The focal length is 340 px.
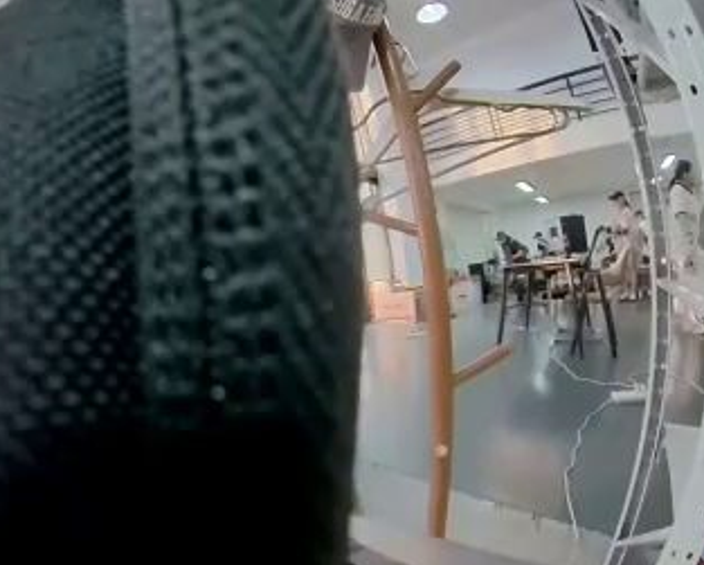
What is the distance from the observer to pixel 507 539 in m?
1.036

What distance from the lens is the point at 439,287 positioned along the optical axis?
19.84 inches

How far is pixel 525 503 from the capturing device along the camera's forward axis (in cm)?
107.6

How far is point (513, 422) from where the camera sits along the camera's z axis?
69.10 inches

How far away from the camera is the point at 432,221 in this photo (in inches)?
20.07

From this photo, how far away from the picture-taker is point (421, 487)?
4.199 ft

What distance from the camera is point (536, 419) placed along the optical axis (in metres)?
1.747

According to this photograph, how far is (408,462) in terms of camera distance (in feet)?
4.836
